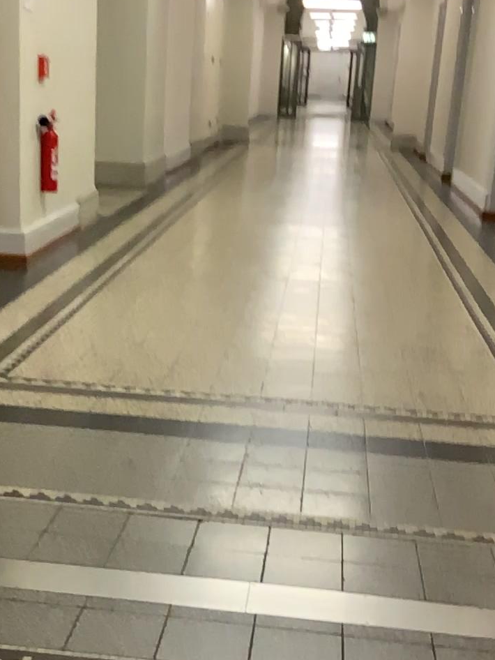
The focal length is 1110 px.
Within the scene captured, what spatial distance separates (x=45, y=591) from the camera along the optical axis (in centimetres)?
262

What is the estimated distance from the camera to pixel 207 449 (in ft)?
12.3

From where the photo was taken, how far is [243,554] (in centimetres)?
292

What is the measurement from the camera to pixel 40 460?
3525 millimetres

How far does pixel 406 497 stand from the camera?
342cm
